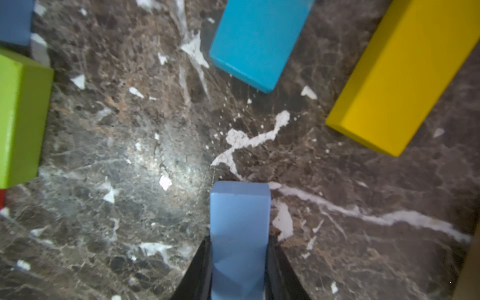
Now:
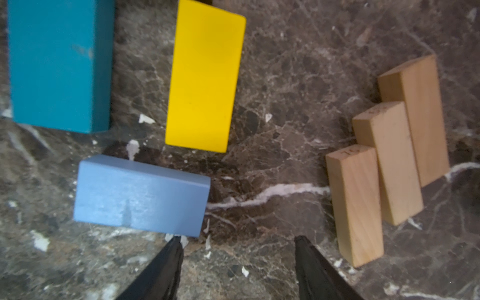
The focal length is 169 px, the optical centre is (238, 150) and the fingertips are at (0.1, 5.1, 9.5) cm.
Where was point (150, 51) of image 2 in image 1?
[343, 20]
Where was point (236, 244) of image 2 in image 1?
[338, 257]
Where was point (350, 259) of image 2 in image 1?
out of view
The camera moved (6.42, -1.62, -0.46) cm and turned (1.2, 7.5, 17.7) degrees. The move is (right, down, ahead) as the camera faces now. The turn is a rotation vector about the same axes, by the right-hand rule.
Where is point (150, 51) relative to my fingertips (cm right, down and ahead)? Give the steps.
Same point in image 1: (343, 20)
Lens distortion: small
Without the rotation = (343, 20) rotated by (-1.2, -7.5, -17.7) degrees = (274, 12)
Shift in x = 274 - 150 = 124 px
Pixels from centre = 274 - 238 = 36 px
Depth = (focal length * move right - pixels from centre * move ahead) / shift = (169 * 6.42 - 36 * (-0.46)) / 124 = (1084.98 - (-16.56)) / 124 = 1101.54 / 124 = 8.9 cm
Right of the camera ≈ -4.6 cm
Down from the camera ≈ -4.9 cm
Offset = (right, down, depth) - fingertips = (-4.6, -4.9, 8.9) - (0.1, 5.1, 9.5) = (-4.7, -10.0, -0.6) cm
Between the fingers? no
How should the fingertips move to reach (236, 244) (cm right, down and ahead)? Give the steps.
Same point in image 1: (338, 257)
Lens distortion: small
Without the rotation = (338, 257) rotated by (-1.2, -7.5, -17.7) degrees = (337, 224)
Shift in x = 337 - 236 = 101 px
Pixels from centre = 337 - 238 = 99 px
Depth = (focal length * move right - pixels from centre * move ahead) / shift = (169 * 6.42 - 99 * (-0.46)) / 101 = (1084.98 - (-45.54)) / 101 = 1130.52 / 101 = 11.2 cm
Right of the camera ≈ -0.1 cm
Down from the camera ≈ 5.8 cm
Offset = (right, down, depth) - fingertips = (-0.1, 5.8, 11.2) - (0.1, 5.1, 9.5) = (-0.2, 0.7, 1.7) cm
Between the fingers? maybe
